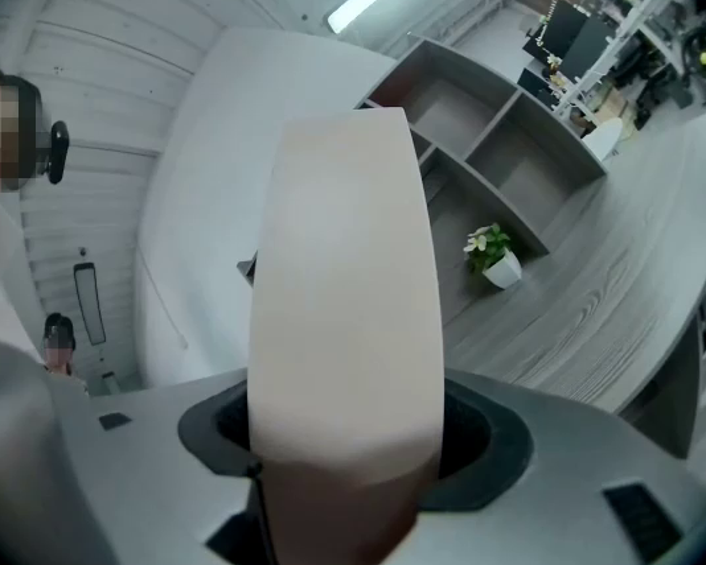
Depth-wise, of the spot at pixel 225,173 and the spot at pixel 325,351, the nearer is the spot at pixel 325,351.
From the camera's viewpoint, the closer of the spot at pixel 347,297 and the spot at pixel 499,230 is the spot at pixel 347,297.
The depth of the spot at pixel 336,419 is 0.07m.
